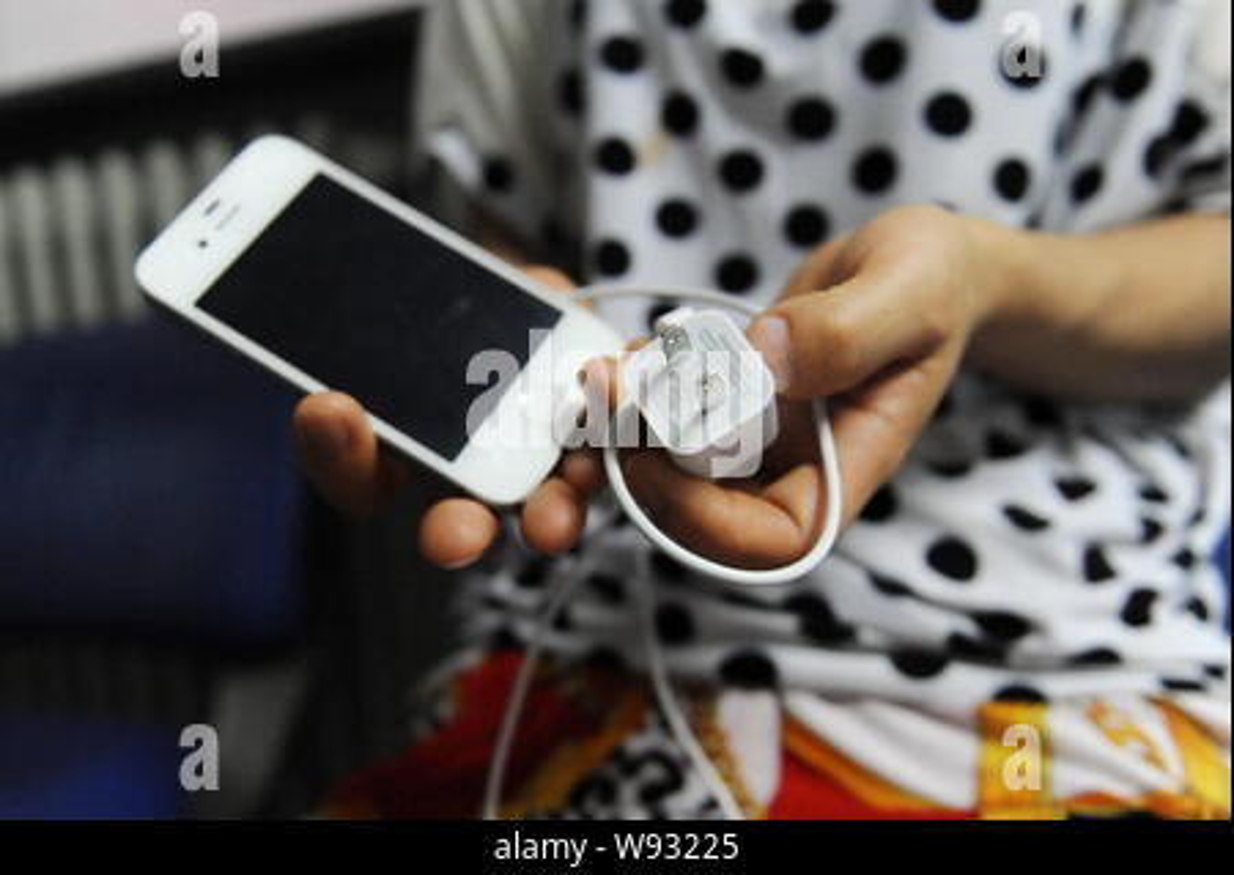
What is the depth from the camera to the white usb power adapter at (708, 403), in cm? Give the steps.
Opposite edges: (705, 306), (705, 478)
Physical size across the line of sight ≈ 5.0 cm
Size in the image = 478 − 306 = 172 px
Focal length ≈ 1180 px
Depth = focal length × physical size / size in the image = 1180 × 5.0 / 172 = 34.3 cm
